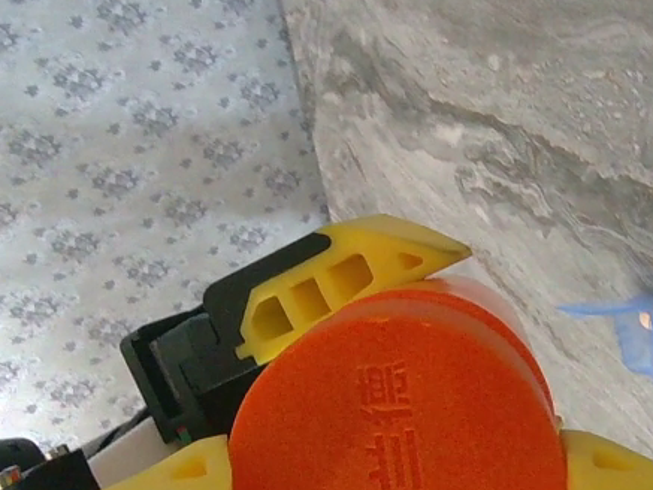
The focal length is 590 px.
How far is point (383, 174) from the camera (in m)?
0.567
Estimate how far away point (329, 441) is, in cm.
8.1
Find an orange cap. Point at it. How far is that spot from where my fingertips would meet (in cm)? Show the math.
Where the fingertips would meet: pixel (397, 471), depth ~ 9.3 cm
Orange cap: pixel (396, 451), depth ~ 8.0 cm
Forward = object depth - fingertip depth = 8.0 - 9.3 = -1.3 cm
Right of the fingertips ~ 0.0 cm
Down from the fingertips ~ -0.8 cm
Distance = sqrt(forward**2 + right**2 + down**2) = sqrt((-1.3)**2 + 0.0**2 + (-0.8)**2) = 1.5 cm
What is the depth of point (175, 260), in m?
0.733
